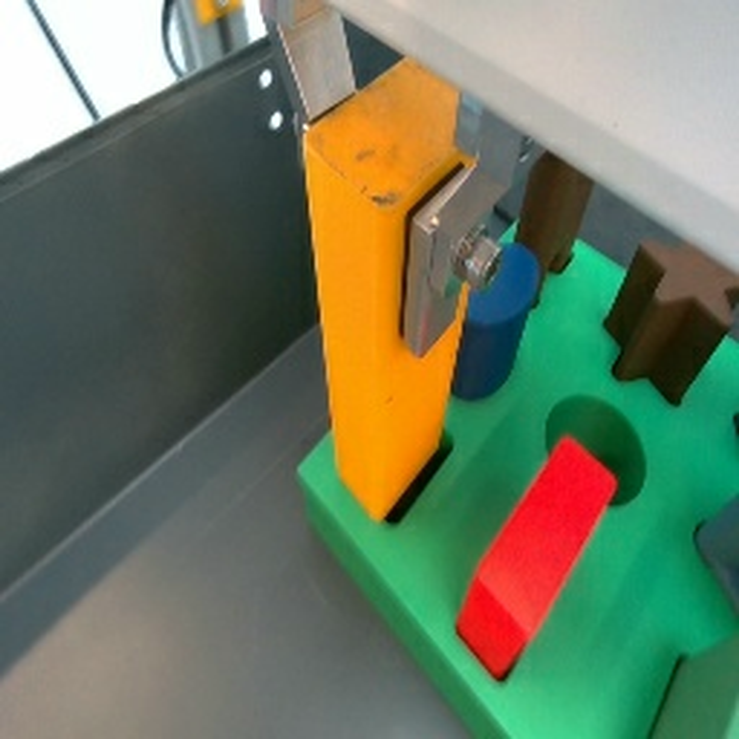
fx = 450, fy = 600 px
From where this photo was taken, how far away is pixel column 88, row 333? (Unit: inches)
~9.8 in
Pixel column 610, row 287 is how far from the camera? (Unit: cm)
~29.7 cm
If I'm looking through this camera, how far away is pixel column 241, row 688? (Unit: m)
~0.235 m
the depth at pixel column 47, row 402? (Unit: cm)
~24.6 cm
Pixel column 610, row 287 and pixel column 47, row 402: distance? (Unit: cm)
~34.6 cm
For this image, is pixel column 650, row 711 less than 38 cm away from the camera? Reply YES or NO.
YES
